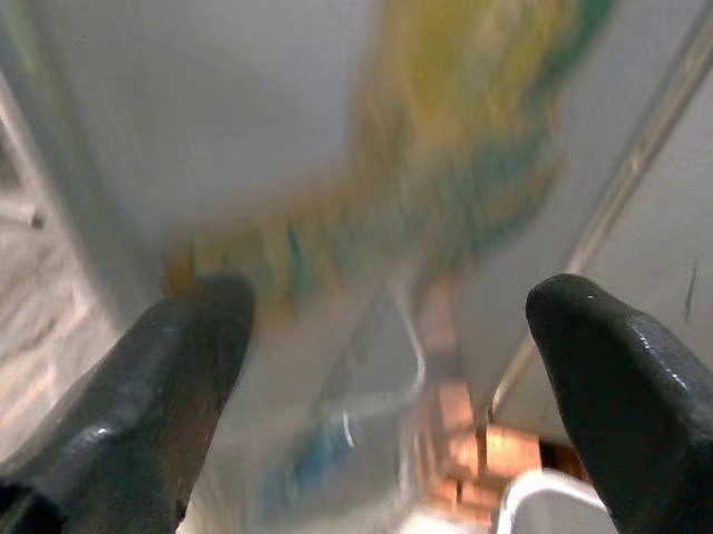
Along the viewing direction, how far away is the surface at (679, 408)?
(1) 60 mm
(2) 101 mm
1
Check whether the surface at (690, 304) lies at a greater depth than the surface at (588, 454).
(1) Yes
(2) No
1
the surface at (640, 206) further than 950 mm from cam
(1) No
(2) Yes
1
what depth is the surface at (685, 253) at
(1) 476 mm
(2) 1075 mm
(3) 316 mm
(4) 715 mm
1
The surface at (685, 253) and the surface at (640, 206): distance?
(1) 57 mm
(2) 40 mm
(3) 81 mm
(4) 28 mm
3
